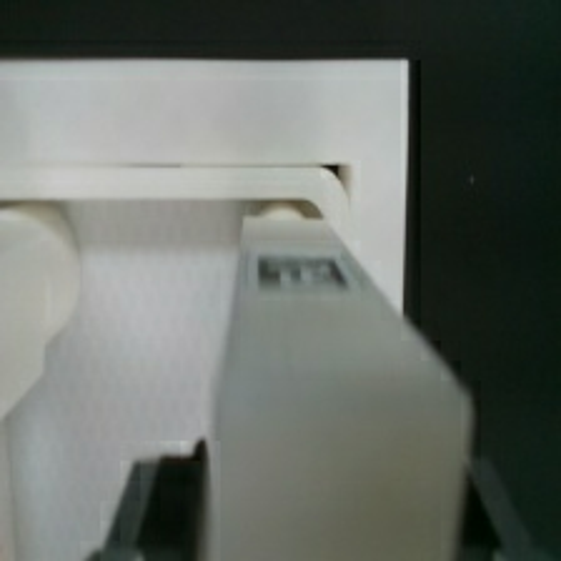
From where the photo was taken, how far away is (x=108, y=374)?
176 mm

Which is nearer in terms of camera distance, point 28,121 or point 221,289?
point 28,121

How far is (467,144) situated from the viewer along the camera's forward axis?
17.5cm

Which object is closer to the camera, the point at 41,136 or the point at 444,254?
the point at 41,136

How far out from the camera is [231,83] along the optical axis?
141 millimetres

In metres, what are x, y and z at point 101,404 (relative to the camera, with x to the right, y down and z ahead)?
(-0.082, 0.032, 0.178)

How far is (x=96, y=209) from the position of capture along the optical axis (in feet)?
0.55

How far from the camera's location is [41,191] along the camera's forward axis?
0.465ft

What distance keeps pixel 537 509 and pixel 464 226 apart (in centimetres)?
9.2

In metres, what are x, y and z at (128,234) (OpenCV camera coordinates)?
(-0.067, -0.010, 0.170)

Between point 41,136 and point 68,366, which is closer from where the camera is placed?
point 41,136

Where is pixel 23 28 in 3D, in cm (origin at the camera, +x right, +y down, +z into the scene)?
(-10.6, -5.7, 16.1)

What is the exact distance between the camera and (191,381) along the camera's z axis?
7.04 inches

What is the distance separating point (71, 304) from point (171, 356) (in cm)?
4.2

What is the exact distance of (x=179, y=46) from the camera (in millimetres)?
164

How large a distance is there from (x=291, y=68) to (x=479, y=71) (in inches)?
3.44

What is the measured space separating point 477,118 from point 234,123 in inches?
4.22

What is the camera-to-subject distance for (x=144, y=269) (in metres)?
0.17

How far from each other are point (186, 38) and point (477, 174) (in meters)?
0.13

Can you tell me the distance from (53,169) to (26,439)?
0.261 feet

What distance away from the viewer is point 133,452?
18.1 cm
